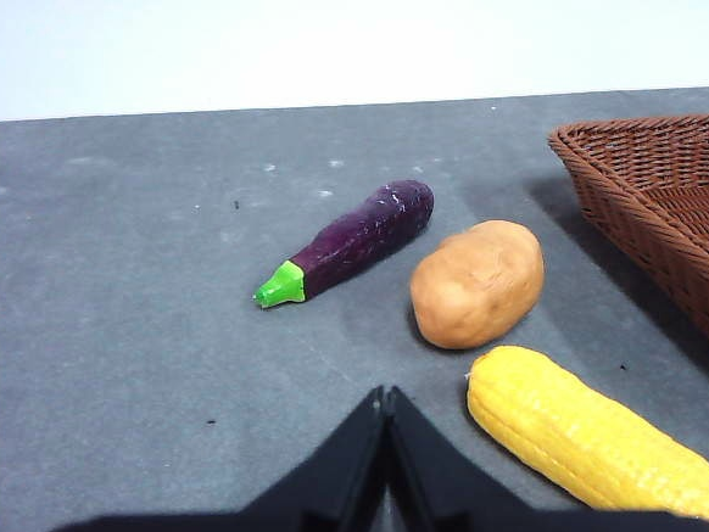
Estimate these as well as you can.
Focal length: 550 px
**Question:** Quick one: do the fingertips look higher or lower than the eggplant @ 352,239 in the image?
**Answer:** The fingertips are lower in the image.

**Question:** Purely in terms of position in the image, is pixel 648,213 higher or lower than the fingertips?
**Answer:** Pixel 648,213 is higher in the image.

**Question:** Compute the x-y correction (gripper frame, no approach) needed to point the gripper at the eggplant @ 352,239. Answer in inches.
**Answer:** It's 0.9 in to the left and 0.9 in down in the gripper's frame.

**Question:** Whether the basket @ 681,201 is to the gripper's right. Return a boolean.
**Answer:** True

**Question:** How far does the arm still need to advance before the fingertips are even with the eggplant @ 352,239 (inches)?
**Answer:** I'd say 9.5 in.

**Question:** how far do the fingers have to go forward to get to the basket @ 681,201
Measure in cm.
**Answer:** About 34.2 cm.

